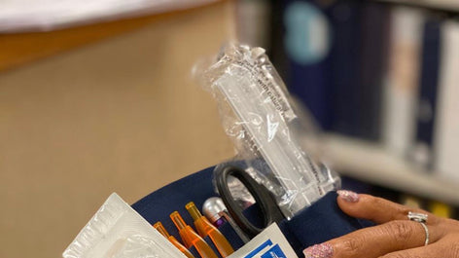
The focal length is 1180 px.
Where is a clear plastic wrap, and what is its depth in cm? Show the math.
Position in the image: (265, 126)
Edge pixels: (223, 50), (310, 203)
Size in pixels = sqrt((310 - 223)^2 + (203 - 50)^2) = 176 px
Actual size ≈ 10.6 cm
Distance = focal length * actual size / size in pixels = 1180 * 10.6 / 176 = 71.1 cm
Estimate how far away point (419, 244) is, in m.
0.73
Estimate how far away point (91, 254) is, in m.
0.66
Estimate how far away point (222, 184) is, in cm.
68.3
